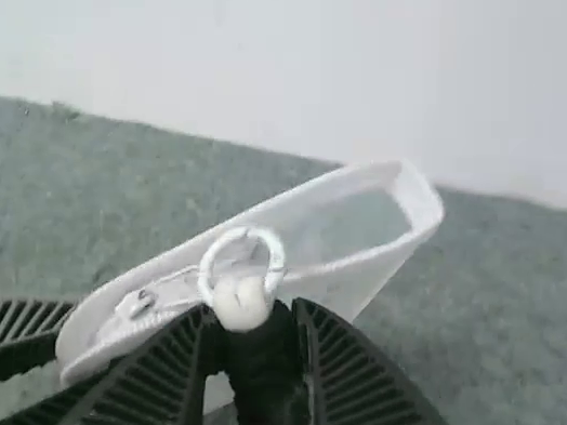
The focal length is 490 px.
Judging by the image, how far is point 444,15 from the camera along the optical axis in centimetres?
42.3

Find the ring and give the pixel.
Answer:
(242,256)

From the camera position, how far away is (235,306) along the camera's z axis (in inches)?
4.84

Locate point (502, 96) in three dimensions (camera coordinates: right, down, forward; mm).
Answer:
(206, -109, 456)

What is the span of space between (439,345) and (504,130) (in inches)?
9.72

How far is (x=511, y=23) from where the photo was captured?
1.353 feet

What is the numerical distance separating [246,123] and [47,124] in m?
0.24

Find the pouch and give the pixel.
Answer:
(359, 220)

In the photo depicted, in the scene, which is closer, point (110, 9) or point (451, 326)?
point (451, 326)

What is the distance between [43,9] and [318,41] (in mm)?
294

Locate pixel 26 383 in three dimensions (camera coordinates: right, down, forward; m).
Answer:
(-0.170, 0.113, 0.328)

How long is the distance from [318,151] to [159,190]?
0.17 meters

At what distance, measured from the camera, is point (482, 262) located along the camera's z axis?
39.6cm

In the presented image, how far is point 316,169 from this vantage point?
512mm

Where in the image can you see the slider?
(137, 301)

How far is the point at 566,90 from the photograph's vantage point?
43.8 cm

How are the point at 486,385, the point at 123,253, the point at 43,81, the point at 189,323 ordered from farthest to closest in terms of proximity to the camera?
the point at 43,81, the point at 123,253, the point at 486,385, the point at 189,323

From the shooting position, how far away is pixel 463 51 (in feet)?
1.44

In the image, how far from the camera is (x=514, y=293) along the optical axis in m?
0.37
